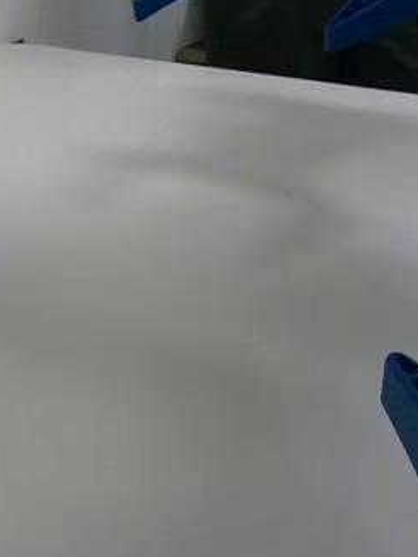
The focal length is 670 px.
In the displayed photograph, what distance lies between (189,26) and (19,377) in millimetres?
1392

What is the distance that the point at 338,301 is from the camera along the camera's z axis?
36.3cm

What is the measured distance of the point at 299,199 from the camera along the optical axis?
477 millimetres

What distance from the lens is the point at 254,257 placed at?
0.398 meters

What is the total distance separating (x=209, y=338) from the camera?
0.324 metres

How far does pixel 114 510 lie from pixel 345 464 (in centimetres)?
8.7

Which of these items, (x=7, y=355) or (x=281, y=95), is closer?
(x=7, y=355)

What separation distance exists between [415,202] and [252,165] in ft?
0.414

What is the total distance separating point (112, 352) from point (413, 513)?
0.137 metres

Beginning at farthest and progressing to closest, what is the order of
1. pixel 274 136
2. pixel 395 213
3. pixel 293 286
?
pixel 274 136, pixel 395 213, pixel 293 286

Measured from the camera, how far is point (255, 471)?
0.254 m

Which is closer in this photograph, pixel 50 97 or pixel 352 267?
pixel 352 267

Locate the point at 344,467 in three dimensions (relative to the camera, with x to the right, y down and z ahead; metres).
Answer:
(0.049, 0.068, 0.261)

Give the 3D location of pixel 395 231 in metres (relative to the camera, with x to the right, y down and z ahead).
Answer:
(0.119, -0.031, 0.442)

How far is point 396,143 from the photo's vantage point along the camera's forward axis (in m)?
0.603

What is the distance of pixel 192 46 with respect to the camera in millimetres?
1532

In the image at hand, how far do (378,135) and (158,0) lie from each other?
32.6 cm

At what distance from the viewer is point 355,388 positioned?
0.986 feet

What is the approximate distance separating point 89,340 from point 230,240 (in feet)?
0.438

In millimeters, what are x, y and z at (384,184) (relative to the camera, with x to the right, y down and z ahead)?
(132, -72, 513)

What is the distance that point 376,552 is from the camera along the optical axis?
0.230 m

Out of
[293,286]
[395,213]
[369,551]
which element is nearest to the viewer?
[369,551]

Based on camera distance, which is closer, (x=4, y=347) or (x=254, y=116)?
(x=4, y=347)
